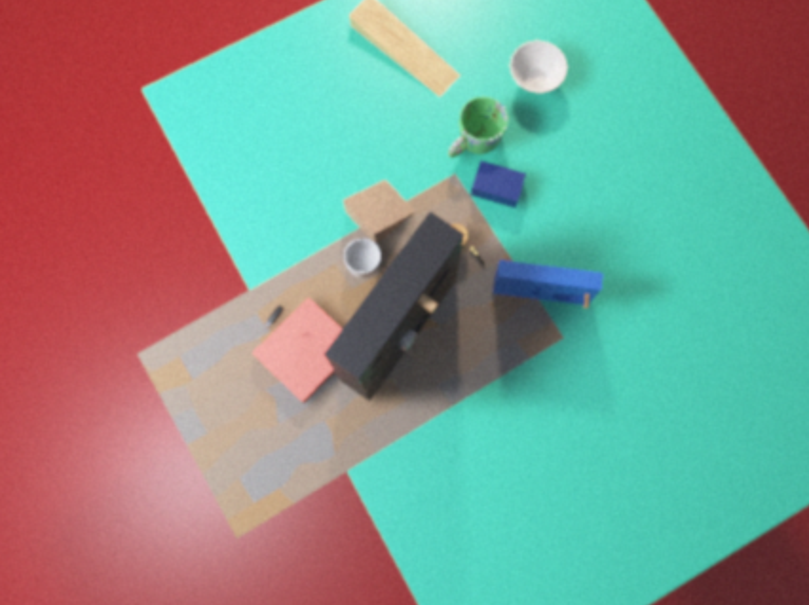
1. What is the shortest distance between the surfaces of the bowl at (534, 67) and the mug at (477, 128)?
4.9 cm
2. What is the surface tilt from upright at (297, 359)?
90°
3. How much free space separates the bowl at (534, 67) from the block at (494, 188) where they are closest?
12.3 cm
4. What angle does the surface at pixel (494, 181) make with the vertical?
90°
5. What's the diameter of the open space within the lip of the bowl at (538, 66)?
8.1 cm
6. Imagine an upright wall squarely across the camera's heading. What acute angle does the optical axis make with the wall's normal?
76°
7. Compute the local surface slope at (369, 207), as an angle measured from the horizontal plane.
32°
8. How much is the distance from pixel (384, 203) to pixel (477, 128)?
18.7 cm
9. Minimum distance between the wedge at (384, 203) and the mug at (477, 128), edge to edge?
9.1 cm
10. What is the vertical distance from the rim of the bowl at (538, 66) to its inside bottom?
3.6 cm
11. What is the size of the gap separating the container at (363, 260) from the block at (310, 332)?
6.8 cm
